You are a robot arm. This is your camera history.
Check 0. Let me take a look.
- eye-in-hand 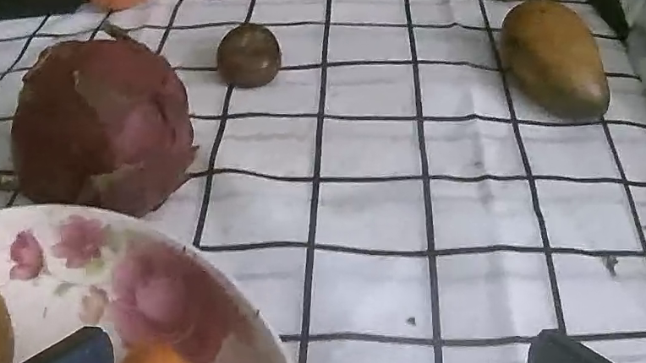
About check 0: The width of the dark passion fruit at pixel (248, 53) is 32 mm.
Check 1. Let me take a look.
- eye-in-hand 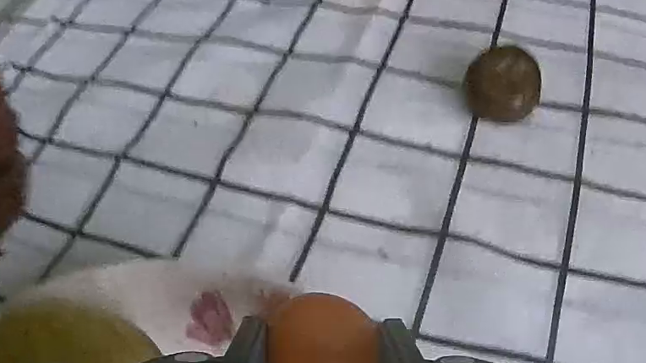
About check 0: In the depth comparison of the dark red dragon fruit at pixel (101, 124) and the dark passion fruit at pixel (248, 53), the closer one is the dark red dragon fruit.
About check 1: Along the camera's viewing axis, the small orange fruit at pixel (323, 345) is 136 mm out.
